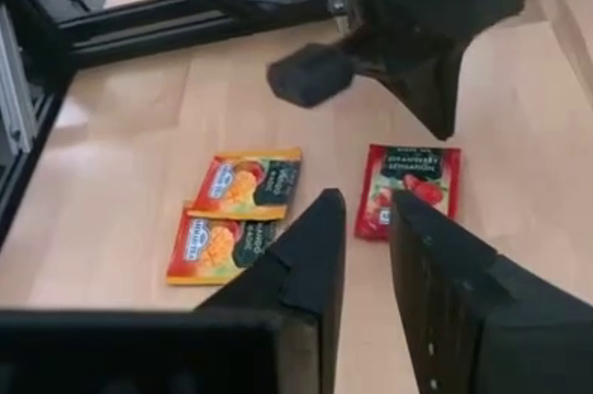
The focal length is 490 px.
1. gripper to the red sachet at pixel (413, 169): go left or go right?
right
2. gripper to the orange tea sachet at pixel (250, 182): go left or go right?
left
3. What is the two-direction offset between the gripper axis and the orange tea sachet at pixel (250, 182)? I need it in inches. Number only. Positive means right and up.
(-2.6, -4.2)
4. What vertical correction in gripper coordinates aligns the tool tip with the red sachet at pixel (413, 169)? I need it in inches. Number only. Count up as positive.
-3.5
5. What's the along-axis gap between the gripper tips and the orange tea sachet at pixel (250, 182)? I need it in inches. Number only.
9.3
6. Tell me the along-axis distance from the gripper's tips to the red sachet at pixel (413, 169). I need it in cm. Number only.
22.1
